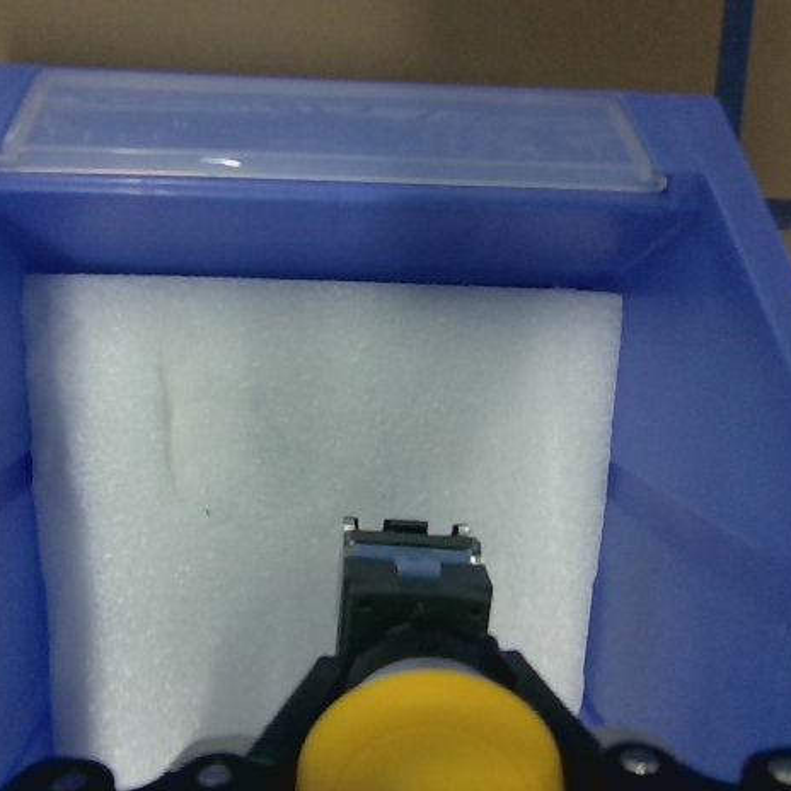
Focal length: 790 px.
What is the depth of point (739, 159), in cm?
19.3
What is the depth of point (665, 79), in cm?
25.1
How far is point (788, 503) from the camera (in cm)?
15.7
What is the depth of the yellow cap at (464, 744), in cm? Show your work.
Real span ≈ 3.9 cm
Edges: (304, 744), (554, 744)
Span in pixels = 554 - 304 = 250 px
Depth = focal length * real span / span in pixels = 790 * 3.9 / 250 = 12.3 cm
